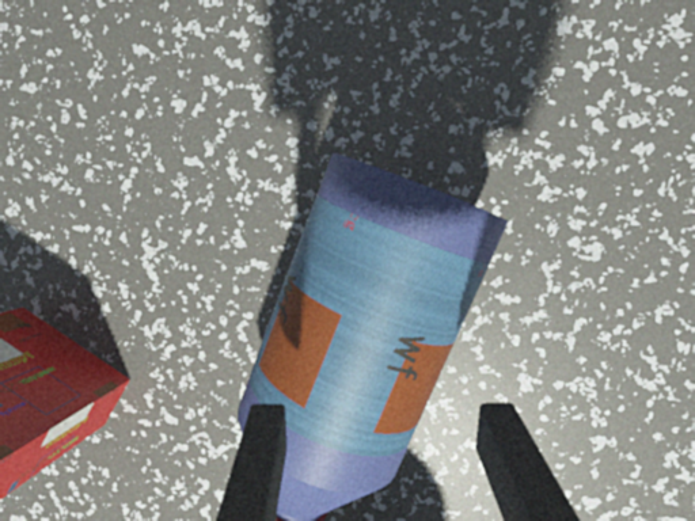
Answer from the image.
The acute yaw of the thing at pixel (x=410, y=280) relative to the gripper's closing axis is 69 degrees.
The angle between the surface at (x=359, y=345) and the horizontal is 2 degrees.
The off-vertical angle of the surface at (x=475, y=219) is 54 degrees.
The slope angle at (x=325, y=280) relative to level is 29 degrees.
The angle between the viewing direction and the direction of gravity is 11 degrees.
